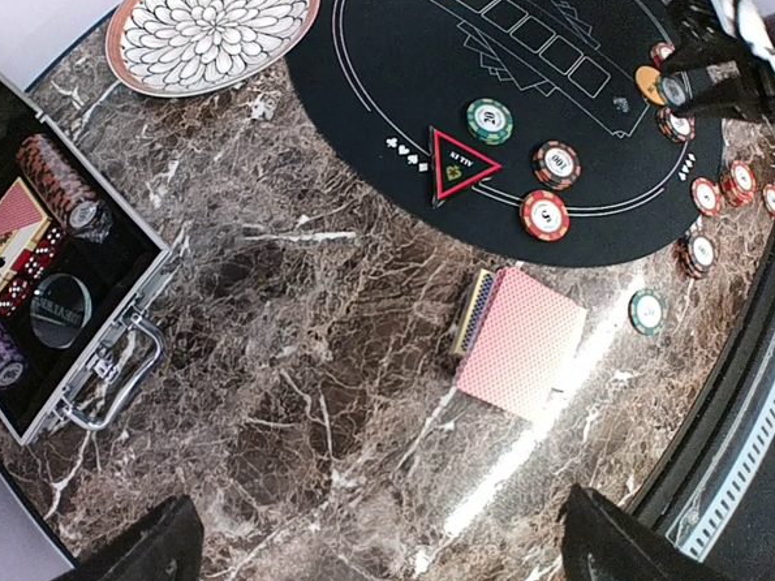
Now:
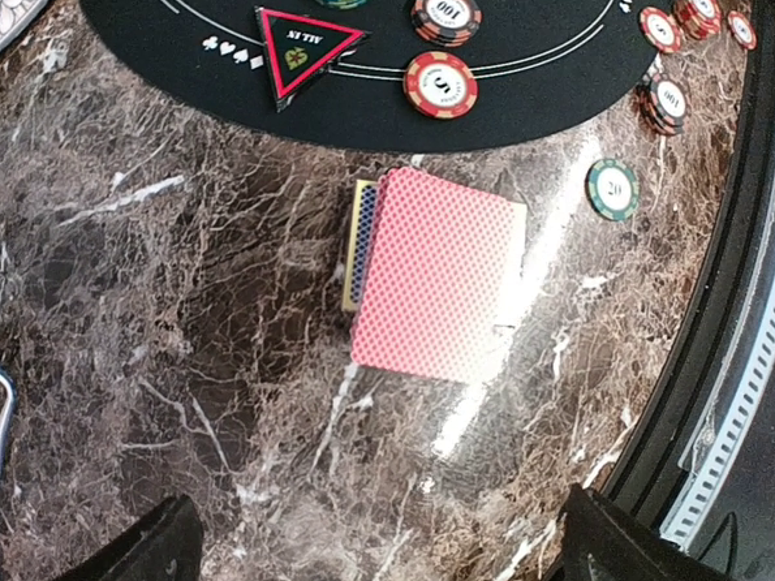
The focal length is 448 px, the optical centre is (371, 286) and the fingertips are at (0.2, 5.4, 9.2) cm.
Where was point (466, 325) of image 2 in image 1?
[532, 382]
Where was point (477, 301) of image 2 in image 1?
[542, 368]
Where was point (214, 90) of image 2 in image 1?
[389, 178]
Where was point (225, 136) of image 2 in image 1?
[392, 214]
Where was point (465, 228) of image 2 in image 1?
[546, 316]
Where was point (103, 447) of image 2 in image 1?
[229, 416]
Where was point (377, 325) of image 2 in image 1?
[479, 366]
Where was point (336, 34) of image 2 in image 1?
[483, 163]
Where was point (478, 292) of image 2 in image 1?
[546, 360]
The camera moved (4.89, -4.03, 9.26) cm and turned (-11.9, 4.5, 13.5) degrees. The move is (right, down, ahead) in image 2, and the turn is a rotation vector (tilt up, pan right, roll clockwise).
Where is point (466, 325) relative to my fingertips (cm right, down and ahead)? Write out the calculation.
Same point in image 1: (532, 382)
Lens distortion: small
Without the rotation = (532, 382) rotated by (11.9, -4.5, -13.5) degrees = (498, 253)
Shift in y = 253 - 325 = -72 px
Pixels from centre = 253 - 286 = -33 px
Depth = (focal length * move down - pixels from centre * move ahead) / shift = (448 * (-4.03) - (-33) * 9.26) / (-72) = (-1805.44 - (-305.58)) / (-72) = -1499.86 / (-72) = 20.8 cm
Right of the camera = (x - centre x) * depth / focal length = (466 - 371) * 20.8 / 448 = 4.4 cm
Down from the camera = (y - centre y) * depth / focal length = (325 - 286) * 20.8 / 448 = 1.8 cm
From the fingertips = (right, down, depth) - fingertips = (4.4, 1.8, 20.8) - (0.2, 5.4, 9.2) = (4.2, -3.6, 11.6) cm
Between the fingers? no
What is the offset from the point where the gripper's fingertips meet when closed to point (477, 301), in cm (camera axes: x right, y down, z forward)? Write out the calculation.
Same point in image 1: (542, 368)
Lens distortion: small
Without the rotation = (542, 368) rotated by (11.9, -4.5, -13.5) degrees = (505, 237)
Shift in y = 237 - 301 = -64 px
Pixels from centre = 237 - 286 = -49 px
Depth = (focal length * move down - pixels from centre * move ahead) / shift = (448 * (-4.03) - (-49) * 9.26) / (-64) = (-1805.44 - (-453.74)) / (-64) = -1351.7 / (-64) = 21.1 cm
Right of the camera = (x - centre x) * depth / focal length = (477 - 371) * 21.1 / 448 = 5.0 cm
Down from the camera = (y - centre y) * depth / focal length = (301 - 286) * 21.1 / 448 = 0.7 cm
From the fingertips = (right, down, depth) - fingertips = (5.0, 0.7, 21.1) - (0.2, 5.4, 9.2) = (4.8, -4.7, 11.9) cm
Between the fingers? no
